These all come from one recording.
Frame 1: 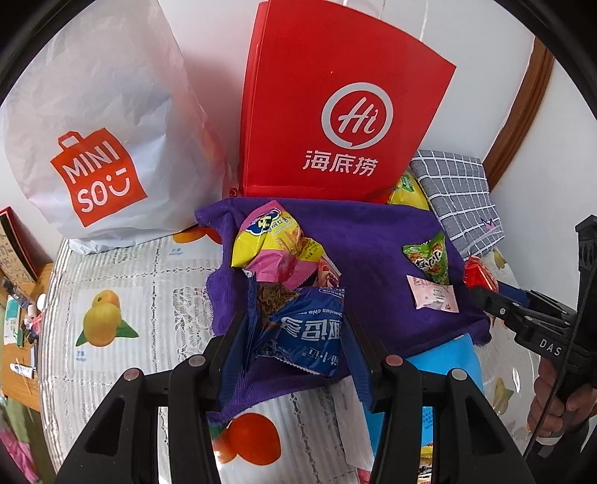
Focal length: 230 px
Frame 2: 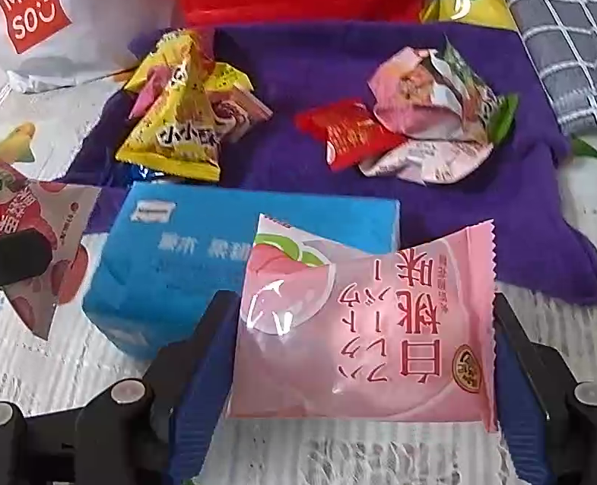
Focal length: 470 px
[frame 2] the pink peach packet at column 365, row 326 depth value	10.4 cm
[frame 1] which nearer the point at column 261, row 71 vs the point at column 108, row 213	the point at column 261, row 71
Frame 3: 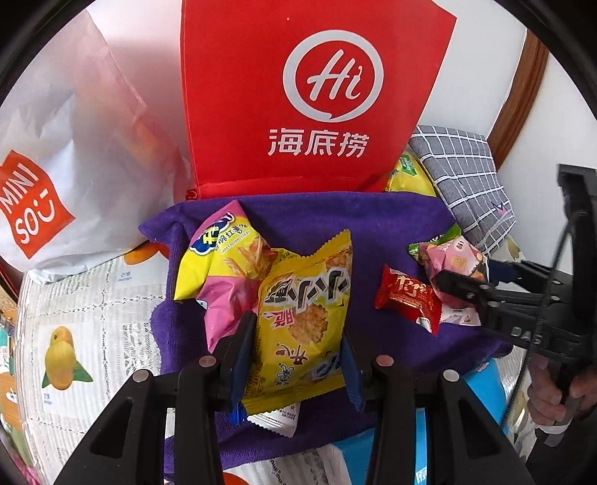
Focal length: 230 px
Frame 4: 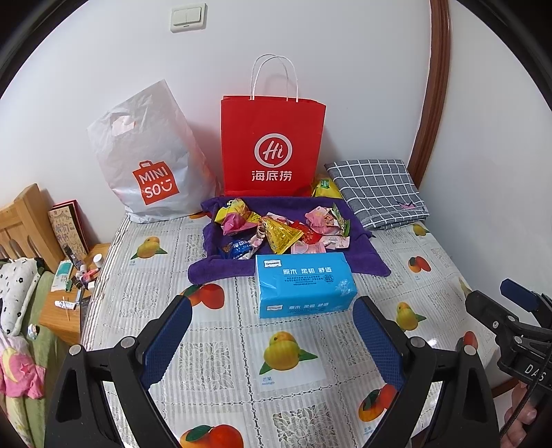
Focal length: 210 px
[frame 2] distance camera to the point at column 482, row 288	10.5 cm
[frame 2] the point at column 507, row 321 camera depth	9.8 cm
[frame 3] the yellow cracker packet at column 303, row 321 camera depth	9.7 cm
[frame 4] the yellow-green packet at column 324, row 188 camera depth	55.4 cm
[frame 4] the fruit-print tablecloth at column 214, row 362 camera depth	25.8 cm
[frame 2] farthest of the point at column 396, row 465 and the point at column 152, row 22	the point at column 152, row 22
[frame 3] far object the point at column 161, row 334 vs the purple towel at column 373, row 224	the purple towel at column 373, row 224
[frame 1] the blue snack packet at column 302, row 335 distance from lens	10.8 cm
